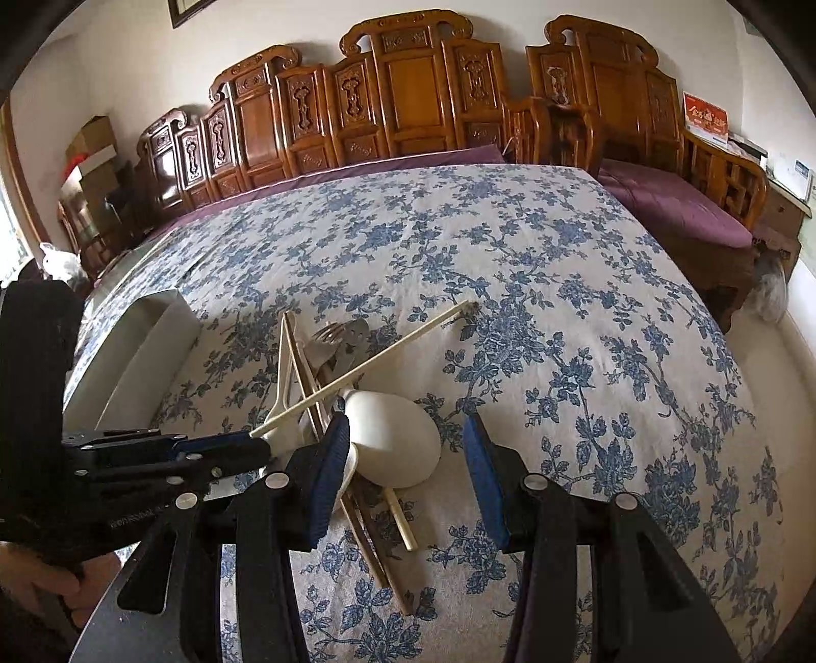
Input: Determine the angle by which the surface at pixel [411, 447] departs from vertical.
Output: 59°.
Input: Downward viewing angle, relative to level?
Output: 45°.
